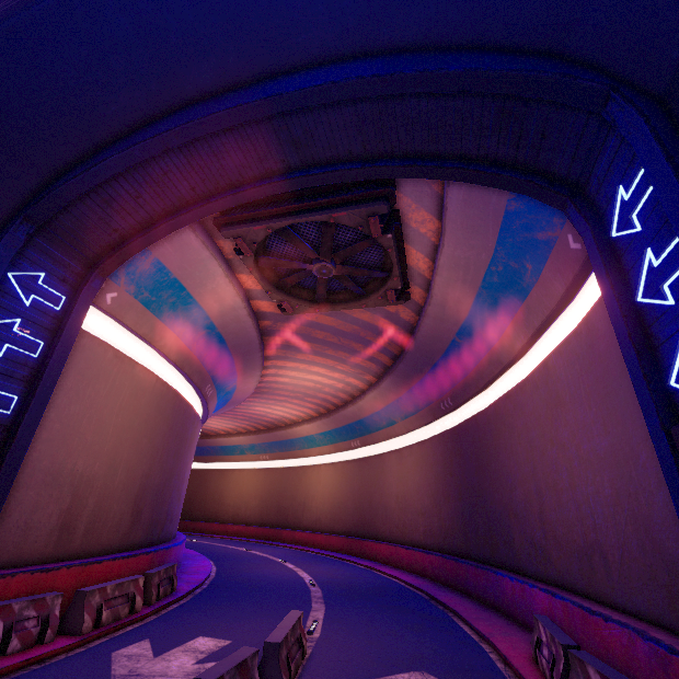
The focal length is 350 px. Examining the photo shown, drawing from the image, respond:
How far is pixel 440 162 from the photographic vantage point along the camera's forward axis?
8.58 metres

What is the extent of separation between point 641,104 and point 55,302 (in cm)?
1305

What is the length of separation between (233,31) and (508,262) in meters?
9.14

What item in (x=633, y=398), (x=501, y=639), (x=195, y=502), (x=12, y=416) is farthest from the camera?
(x=195, y=502)

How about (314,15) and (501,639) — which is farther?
(501,639)

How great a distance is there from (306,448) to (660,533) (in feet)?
114

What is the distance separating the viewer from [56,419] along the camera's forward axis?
995cm

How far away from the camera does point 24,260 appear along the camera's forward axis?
28.9 feet

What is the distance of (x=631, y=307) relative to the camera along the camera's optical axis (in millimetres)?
5906

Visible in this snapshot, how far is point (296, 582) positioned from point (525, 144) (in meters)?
19.5

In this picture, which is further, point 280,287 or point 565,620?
point 280,287

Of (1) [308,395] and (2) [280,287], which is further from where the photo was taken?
(1) [308,395]

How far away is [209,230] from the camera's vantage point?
12.2 m

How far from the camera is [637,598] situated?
7146mm

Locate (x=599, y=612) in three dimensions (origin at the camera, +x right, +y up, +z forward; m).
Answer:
(5.58, -5.86, 7.53)

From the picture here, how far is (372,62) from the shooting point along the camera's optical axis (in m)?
7.44

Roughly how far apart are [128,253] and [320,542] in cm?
3080

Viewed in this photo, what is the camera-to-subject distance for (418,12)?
666 cm

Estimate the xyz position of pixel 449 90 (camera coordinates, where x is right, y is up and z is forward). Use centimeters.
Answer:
(219, 495, 694)

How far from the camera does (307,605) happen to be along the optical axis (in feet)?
42.2

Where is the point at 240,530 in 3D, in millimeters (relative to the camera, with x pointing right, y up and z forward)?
(-11504, -22222, 40825)

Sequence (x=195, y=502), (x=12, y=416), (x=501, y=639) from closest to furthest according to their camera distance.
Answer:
(x=12, y=416) → (x=501, y=639) → (x=195, y=502)

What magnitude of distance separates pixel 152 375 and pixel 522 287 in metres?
13.8
